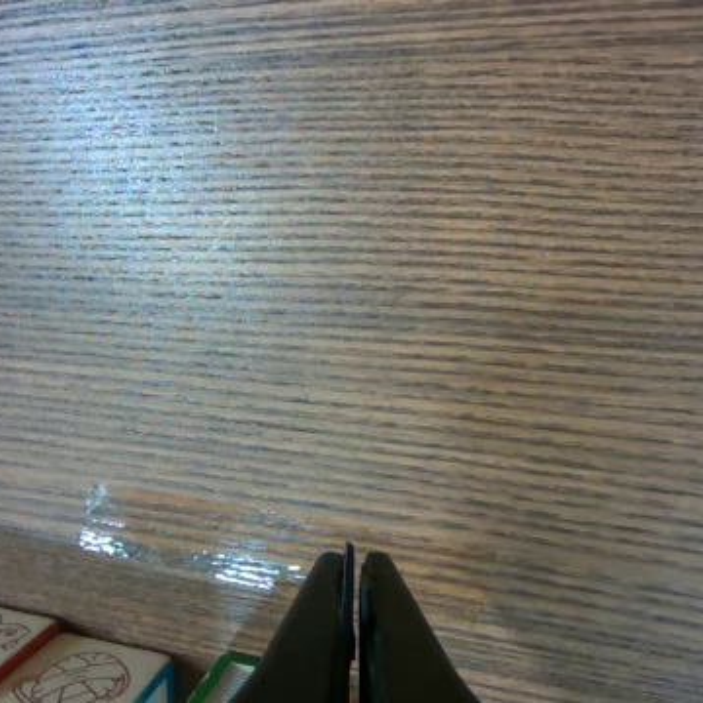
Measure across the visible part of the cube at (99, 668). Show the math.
Physical size ≈ 3.2 cm
Edge pixels: (18, 668), (170, 668)
Apparent size = 170 - 18 = 152 px
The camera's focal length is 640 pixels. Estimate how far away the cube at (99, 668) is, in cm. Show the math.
Distance from the camera = focal length × physical size / apparent size = 640 × 3.2 / 152 = 13.5 cm
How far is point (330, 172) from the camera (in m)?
0.117
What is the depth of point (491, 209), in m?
0.111
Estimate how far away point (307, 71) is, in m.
0.116
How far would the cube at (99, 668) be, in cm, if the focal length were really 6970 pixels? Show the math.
Distance from the camera = focal length × physical size / apparent size = 6970 × 3.2 / 152 = 146.7 cm
